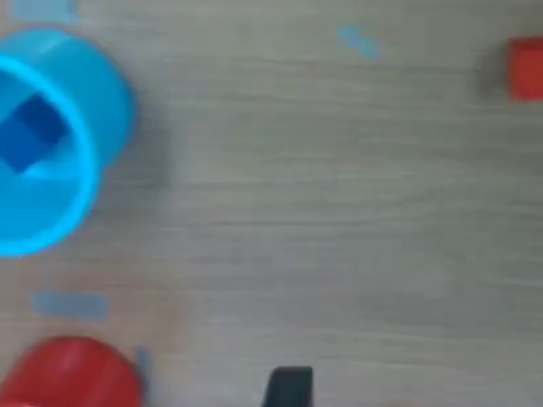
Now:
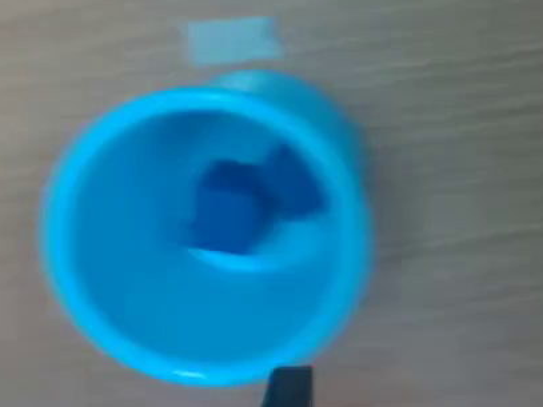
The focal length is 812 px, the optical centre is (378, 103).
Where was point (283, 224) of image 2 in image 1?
[67, 148]
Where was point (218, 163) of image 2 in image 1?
[20, 95]
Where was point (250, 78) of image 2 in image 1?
[49, 39]
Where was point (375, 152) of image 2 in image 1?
[145, 108]
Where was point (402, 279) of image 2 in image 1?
[154, 202]
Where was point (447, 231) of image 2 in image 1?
[192, 174]
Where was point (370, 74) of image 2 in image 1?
[147, 50]
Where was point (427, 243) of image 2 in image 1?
[176, 180]
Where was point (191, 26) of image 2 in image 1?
out of view
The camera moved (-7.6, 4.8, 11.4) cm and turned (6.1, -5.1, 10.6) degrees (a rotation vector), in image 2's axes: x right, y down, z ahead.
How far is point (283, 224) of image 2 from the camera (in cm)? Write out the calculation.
In image 1: (67, 148)
Lens distortion: small
Corrected for the turn = (67, 148) rotated by (-6.1, 5.1, -10.6) degrees = (164, 282)
Parallax in x = 164 - 283 = -119 px
Pixels from centre = 164 - 378 = -214 px
Depth = (focal length * move right - pixels from centre * move ahead) / parallax = (812 * (-7.6) - (-214) * 11.4) / (-119) = (-6171.2 - (-2439.6)) / (-119) = -3731.6 / (-119) = 31.4 cm
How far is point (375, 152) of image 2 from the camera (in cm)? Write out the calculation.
In image 1: (145, 108)
Lens distortion: small
Corrected for the turn = (145, 108) rotated by (-6.1, 5.1, -10.6) degrees = (232, 229)
Parallax in x = 232 - 375 = -143 px
Pixels from centre = 232 - 378 = -146 px
Depth = (focal length * move right - pixels from centre * move ahead) / parallax = (812 * (-7.6) - (-146) * 11.4) / (-143) = (-6171.2 - (-1664.4)) / (-143) = -4506.8 / (-143) = 31.5 cm
